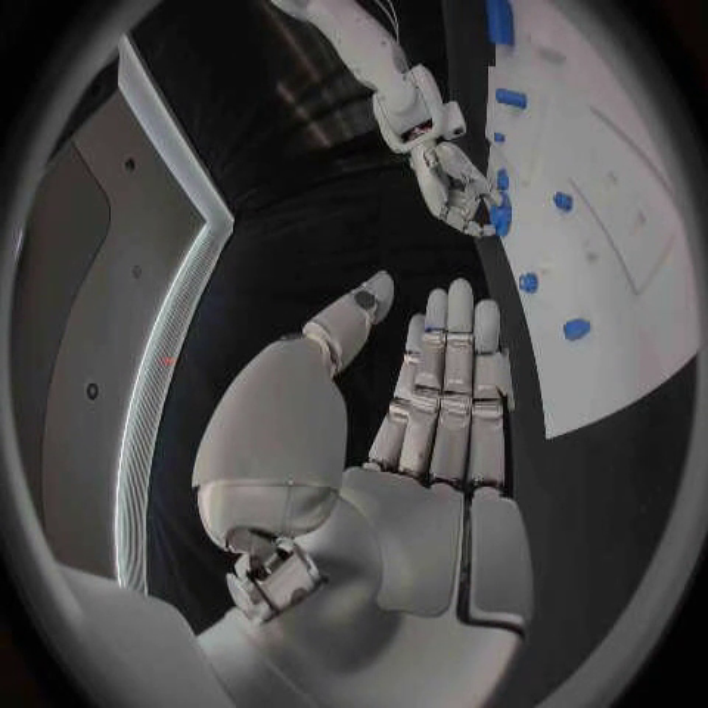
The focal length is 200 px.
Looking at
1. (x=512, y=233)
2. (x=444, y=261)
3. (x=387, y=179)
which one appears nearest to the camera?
(x=512, y=233)

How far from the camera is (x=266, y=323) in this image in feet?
3.131

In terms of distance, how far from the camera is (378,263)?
872 millimetres

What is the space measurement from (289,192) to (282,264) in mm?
620

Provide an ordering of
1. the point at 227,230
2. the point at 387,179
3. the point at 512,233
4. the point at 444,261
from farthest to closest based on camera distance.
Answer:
the point at 227,230 > the point at 387,179 > the point at 444,261 > the point at 512,233

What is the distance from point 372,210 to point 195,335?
4.498ft

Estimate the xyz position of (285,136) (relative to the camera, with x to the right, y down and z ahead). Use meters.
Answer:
(-0.451, -1.109, 0.938)

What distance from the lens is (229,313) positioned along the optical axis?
3.595ft

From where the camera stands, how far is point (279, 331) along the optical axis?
900mm

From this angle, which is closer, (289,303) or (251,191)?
(289,303)

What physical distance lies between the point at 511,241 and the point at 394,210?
85.3 cm

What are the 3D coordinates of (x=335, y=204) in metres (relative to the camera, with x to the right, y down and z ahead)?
(-0.131, -0.759, 1.130)

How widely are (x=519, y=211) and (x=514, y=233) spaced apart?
0.118ft

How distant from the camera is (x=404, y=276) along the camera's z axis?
806 mm

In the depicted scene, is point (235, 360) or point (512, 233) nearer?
point (512, 233)

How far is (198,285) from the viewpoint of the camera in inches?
50.95

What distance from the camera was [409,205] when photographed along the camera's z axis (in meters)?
0.946

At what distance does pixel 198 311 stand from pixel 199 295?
0.139 m

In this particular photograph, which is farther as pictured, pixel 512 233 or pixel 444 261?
pixel 444 261

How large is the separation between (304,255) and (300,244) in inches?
4.36

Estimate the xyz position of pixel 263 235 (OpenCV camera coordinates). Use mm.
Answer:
(-681, -697, 1278)

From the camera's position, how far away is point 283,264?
3.510 feet

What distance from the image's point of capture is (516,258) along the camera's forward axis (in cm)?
24.3
